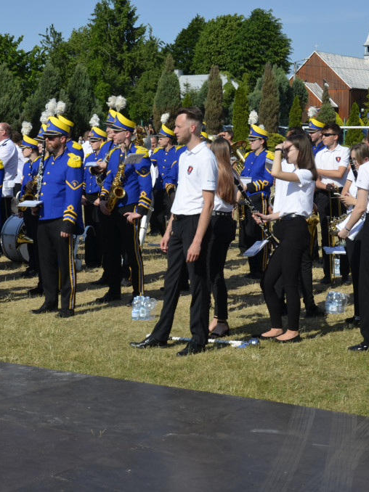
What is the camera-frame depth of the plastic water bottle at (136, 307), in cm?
925.8
